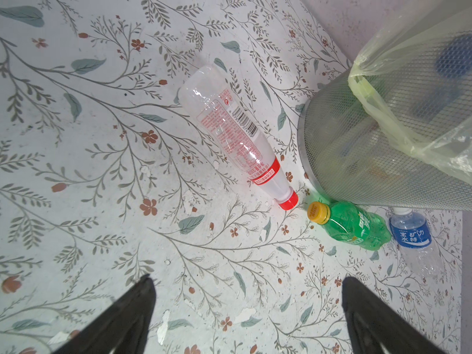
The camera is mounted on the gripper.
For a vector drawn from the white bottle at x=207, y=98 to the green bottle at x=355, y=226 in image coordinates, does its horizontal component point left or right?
Right.
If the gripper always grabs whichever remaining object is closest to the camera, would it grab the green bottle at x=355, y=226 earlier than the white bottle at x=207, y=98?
No.
